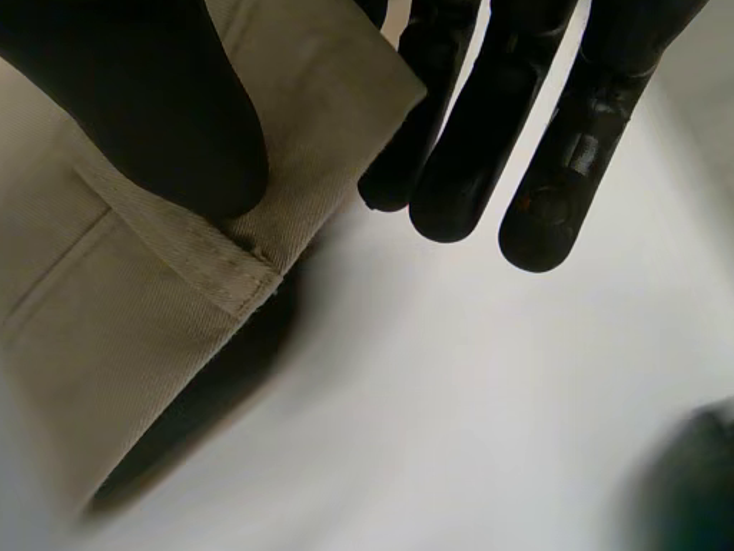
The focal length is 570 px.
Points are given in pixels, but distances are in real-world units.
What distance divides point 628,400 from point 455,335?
125 millimetres

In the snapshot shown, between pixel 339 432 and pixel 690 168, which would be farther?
pixel 690 168

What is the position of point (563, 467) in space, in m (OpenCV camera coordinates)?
(0.091, 0.089, 0.264)

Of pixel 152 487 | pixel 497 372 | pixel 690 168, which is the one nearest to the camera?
pixel 152 487

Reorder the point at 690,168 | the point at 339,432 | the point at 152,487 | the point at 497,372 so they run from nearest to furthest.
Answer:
the point at 152,487 → the point at 339,432 → the point at 497,372 → the point at 690,168

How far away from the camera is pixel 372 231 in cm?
24.7

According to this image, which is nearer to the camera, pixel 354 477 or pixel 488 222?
pixel 354 477

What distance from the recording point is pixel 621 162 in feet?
1.32

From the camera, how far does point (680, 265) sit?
400mm

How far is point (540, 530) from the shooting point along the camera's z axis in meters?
0.24

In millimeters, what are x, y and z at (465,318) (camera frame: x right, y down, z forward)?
(45, 20, 261)

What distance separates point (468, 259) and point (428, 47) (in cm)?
14.8

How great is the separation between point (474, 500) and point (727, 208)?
1.342 ft

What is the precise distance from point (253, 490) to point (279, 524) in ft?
0.05

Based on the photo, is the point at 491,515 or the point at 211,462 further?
the point at 491,515

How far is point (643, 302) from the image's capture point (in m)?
0.35

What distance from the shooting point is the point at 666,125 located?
480 mm

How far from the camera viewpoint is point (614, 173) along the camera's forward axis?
39.0cm

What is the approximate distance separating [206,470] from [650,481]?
0.780ft

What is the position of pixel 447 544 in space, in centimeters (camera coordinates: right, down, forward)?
(3.0, 10.2, 21.6)

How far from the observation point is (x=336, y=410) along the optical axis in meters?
0.21

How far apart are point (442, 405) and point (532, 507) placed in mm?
61

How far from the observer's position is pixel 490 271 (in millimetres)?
281
